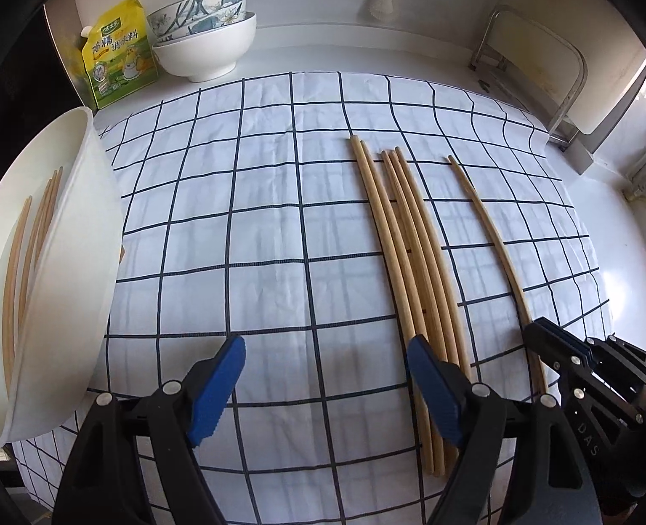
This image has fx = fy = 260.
Relative to the camera, pixel (113, 217) sits at a depth of 13 cm.
In this photo, of pixel (238, 105) and pixel (131, 407), the one closer to the camera is pixel (131, 407).
In this photo, of pixel (495, 185) and pixel (434, 370), the more distant one is pixel (495, 185).
Pixel (495, 185) and pixel (113, 217) sit about 30 cm from each other.
In this image, the depth of pixel (290, 117) is roughly 20 cm.
Pixel (387, 110) is at a depth of 21 cm.
The distance from pixel (290, 117) to pixel (387, 110) is 9 cm.
